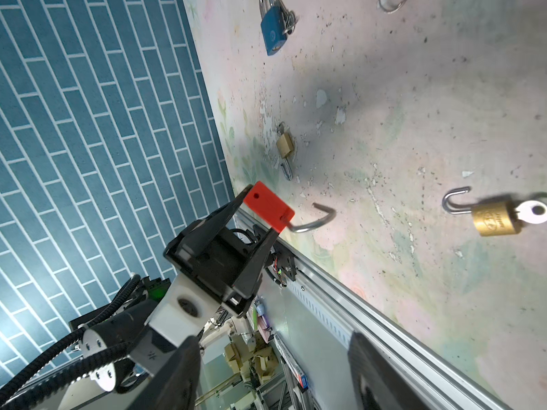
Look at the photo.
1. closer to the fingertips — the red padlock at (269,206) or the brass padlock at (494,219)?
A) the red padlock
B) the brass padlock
A
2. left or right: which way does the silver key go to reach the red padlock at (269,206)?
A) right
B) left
B
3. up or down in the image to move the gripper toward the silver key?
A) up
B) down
A
